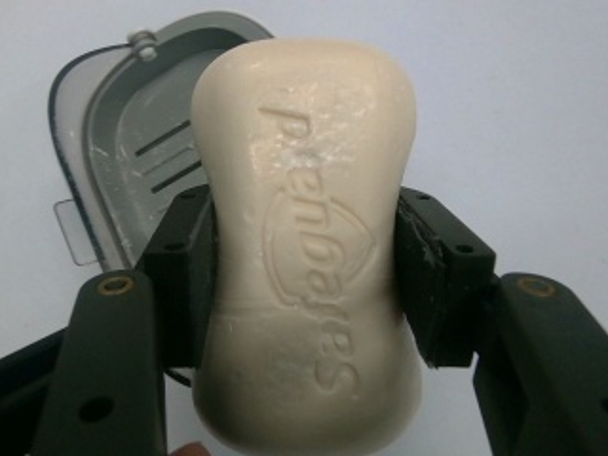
- Can you tell me which is farther away, the surface at (261, 194) or the surface at (441, 111)?
- The surface at (441, 111) is more distant.
- Work out which of the grey soap dish at (126, 141) and the surface at (95, 38) is closer to the camera. Not visible? Then just say null.
- The grey soap dish at (126, 141) is nearer the lens.
- Checking: how far is the surface at (451, 316) from my camera right now (mm)?
- Somewhere near 75 millimeters.
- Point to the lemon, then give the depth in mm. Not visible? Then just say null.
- null
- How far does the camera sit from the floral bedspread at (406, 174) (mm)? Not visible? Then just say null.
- null
